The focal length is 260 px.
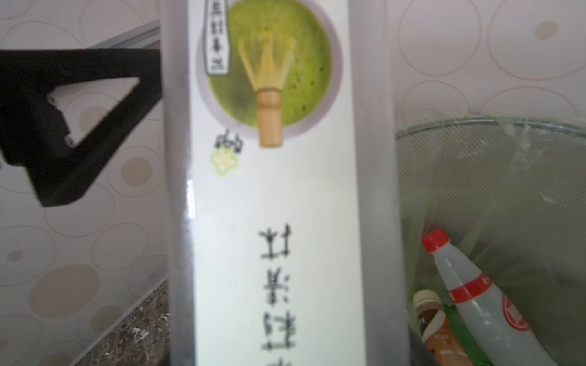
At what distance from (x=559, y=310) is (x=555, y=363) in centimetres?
5.6

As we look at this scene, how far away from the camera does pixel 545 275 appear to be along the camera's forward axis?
26.2cm

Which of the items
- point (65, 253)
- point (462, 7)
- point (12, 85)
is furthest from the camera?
point (65, 253)

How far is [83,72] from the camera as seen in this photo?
4.60 inches

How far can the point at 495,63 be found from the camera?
0.310m

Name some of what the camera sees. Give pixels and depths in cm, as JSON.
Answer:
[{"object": "red-capped white bottle", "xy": [486, 315], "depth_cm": 28.7}, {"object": "brown bottle", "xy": [442, 336], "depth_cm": 7.7}]

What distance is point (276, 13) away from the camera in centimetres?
6.1

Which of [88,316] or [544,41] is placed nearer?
[544,41]

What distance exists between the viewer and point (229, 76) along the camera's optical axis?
0.200ft

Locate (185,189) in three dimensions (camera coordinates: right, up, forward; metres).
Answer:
(-0.024, -0.001, 0.061)

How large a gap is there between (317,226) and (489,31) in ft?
1.210

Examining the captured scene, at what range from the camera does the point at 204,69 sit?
0.061m

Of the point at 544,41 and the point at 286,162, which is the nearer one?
the point at 286,162

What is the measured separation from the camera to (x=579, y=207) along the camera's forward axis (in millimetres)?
218

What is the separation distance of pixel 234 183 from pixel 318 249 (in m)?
0.024

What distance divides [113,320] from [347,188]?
2.455 feet

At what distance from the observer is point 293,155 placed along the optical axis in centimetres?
6.2

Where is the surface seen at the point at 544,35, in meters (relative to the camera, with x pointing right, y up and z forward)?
(0.268, 0.147, 0.265)
